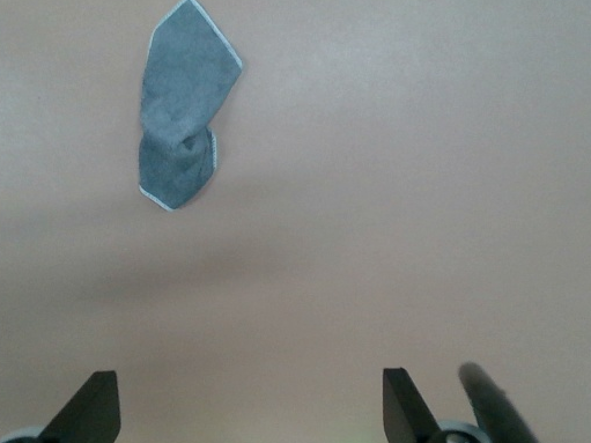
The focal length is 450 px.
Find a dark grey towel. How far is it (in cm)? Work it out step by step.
Pixel: (192, 67)
Opposite edges: (157, 203), (206, 14)
Span in pixels = sqrt((206 - 157)**2 + (203 - 14)**2) = 195 px
Physical span ~ 25.3 cm
Depth = focal length * physical span / span in pixels = 450 * 25.3 / 195 = 58.4 cm
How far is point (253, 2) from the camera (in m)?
0.56
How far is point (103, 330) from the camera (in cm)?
65.1
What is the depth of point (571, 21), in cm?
56.3
